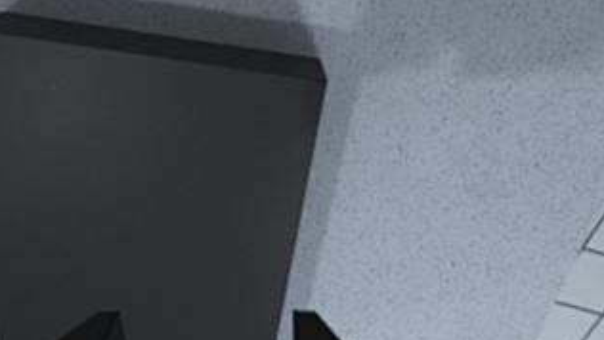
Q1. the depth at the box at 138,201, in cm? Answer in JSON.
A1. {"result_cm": 25.6}

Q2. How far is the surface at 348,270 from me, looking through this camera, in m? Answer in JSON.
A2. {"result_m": 0.341}

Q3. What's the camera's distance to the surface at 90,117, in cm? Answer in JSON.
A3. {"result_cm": 23.7}

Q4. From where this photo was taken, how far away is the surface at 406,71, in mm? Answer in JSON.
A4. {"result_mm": 287}

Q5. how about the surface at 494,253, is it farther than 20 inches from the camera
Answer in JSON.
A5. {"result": false}

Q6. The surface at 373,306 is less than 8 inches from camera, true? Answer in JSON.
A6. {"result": false}

